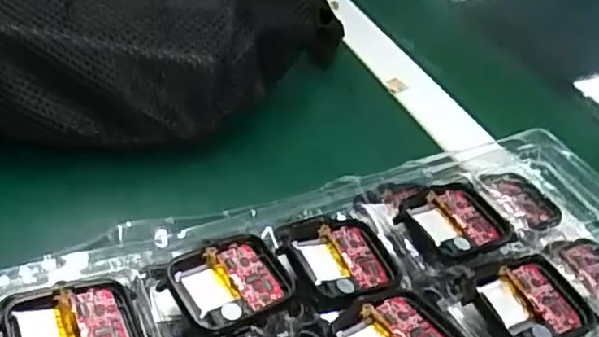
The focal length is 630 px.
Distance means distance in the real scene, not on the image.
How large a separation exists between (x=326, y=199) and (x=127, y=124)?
130 millimetres

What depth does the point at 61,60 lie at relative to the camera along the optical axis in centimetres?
32.2

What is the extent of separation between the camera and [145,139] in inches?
13.85

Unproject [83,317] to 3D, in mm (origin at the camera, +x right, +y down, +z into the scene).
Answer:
(-75, 52, 215)

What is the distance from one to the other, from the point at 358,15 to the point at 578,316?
13.48 inches

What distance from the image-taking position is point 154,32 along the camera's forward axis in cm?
33.4

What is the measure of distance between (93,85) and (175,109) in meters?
0.05

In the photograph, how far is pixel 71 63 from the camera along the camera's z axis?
1.057 ft

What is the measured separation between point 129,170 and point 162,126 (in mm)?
42

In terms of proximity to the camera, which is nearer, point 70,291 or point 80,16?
point 70,291

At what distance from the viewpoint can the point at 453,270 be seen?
0.27 m

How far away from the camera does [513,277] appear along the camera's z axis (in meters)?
0.26

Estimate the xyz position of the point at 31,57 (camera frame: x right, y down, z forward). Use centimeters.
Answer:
(-13.9, -5.8, 32.1)

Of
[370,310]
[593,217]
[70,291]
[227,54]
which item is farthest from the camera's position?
[227,54]

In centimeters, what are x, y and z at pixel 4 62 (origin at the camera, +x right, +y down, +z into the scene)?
(-15.4, -5.5, 32.1)

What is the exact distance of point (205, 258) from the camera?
24.5cm

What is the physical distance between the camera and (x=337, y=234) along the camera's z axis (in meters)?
0.27

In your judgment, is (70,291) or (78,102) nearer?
(70,291)

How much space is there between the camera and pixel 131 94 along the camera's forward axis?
33.6cm

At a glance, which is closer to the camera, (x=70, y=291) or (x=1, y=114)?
(x=70, y=291)

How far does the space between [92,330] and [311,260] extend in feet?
0.29

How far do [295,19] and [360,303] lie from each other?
0.726 feet

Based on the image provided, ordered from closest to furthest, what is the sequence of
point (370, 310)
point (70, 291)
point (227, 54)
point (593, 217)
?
point (70, 291) < point (370, 310) < point (593, 217) < point (227, 54)
